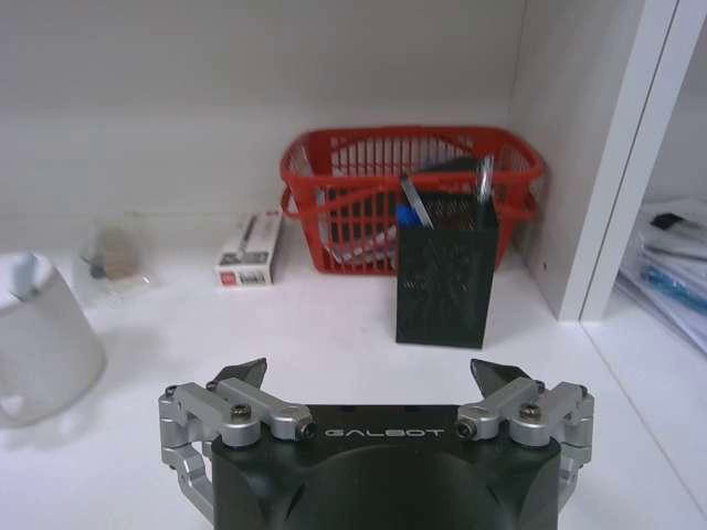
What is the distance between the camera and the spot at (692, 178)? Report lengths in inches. Roughly 22 in
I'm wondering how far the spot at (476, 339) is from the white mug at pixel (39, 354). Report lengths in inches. Roughly 13 in
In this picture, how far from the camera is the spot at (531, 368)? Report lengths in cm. Roughly 33 cm
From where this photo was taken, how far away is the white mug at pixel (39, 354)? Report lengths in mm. Roughly 291 mm
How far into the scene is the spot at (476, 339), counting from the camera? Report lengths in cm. Roughly 35 cm
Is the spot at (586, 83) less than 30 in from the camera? Yes
